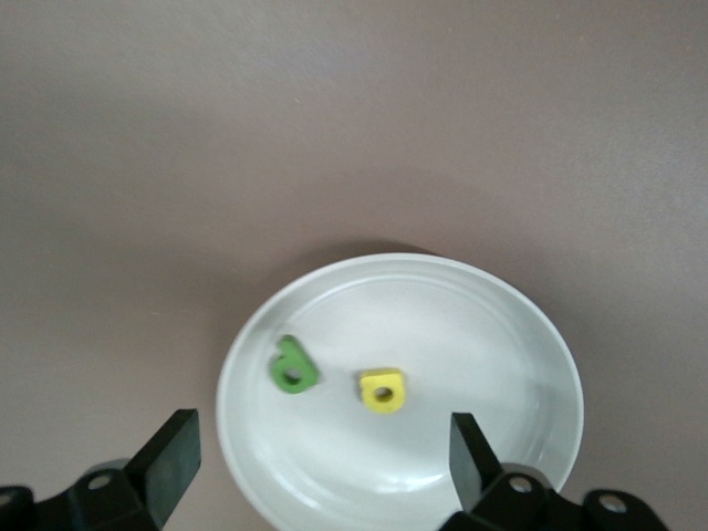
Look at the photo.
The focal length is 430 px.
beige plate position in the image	(487, 321)
